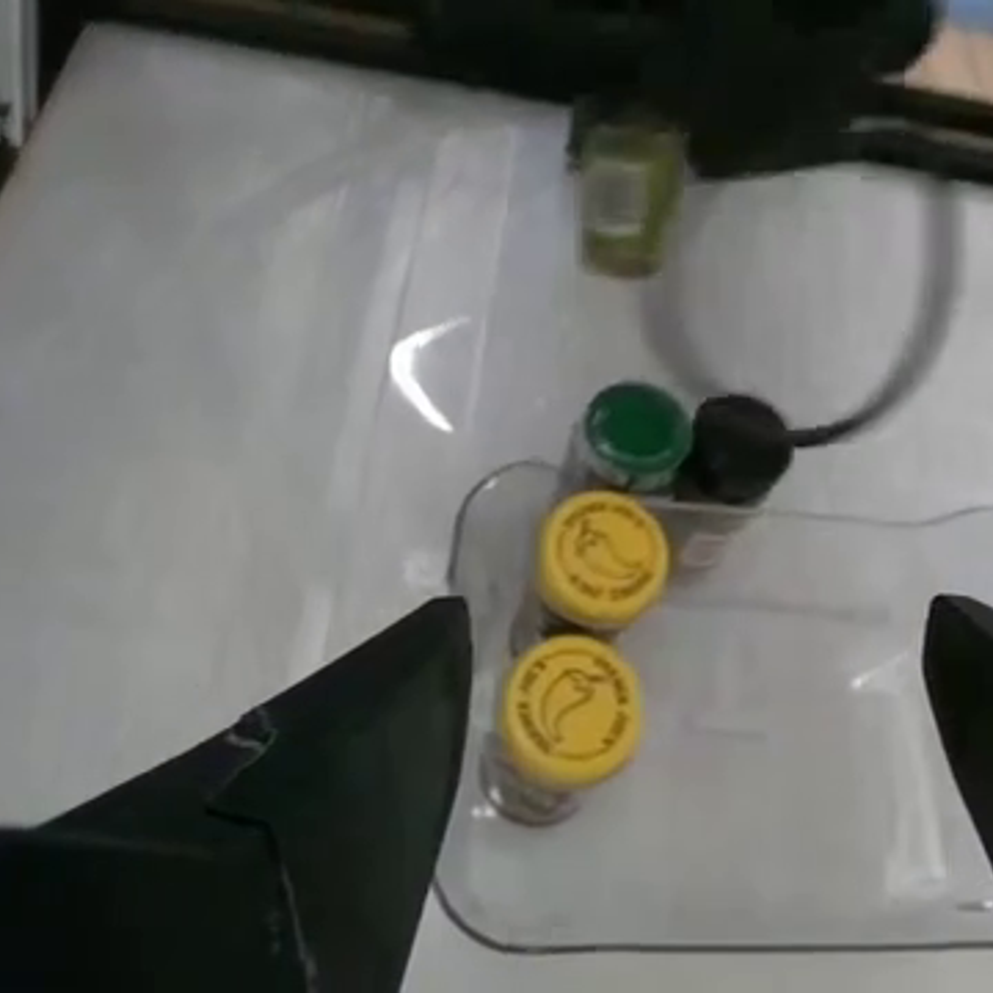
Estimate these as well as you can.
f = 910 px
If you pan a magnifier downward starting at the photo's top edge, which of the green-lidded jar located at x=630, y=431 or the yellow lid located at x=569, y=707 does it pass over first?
the green-lidded jar
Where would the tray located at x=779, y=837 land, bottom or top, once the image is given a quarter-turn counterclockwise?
top
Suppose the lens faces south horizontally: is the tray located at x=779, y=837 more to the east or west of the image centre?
west
